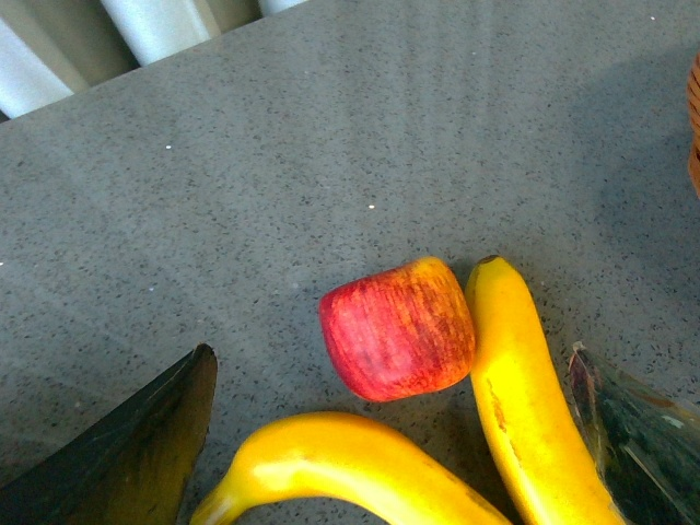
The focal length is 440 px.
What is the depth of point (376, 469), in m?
0.183
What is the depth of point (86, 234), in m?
0.308
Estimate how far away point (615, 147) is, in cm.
30.2
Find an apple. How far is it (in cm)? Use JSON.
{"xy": [397, 327], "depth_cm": 18.1}
